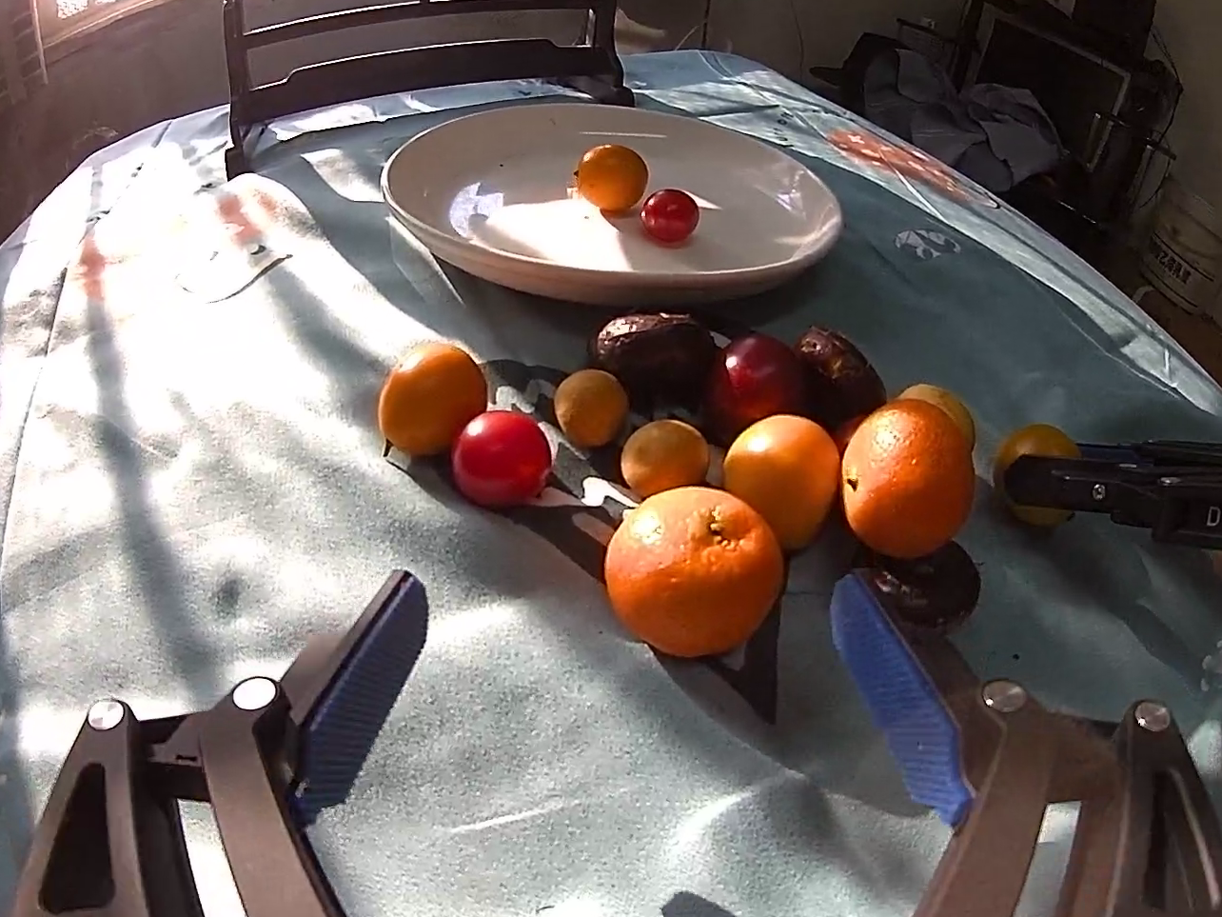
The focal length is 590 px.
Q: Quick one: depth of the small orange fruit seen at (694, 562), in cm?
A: Approx. 13.4cm
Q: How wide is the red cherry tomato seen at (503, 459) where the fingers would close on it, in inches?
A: Approx. 1.2in
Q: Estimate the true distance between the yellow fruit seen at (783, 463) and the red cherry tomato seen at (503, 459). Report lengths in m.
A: Approx. 0.082m
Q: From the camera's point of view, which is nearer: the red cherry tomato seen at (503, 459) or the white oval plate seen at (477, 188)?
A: The red cherry tomato
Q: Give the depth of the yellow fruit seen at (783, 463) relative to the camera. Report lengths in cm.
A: Approx. 16.6cm
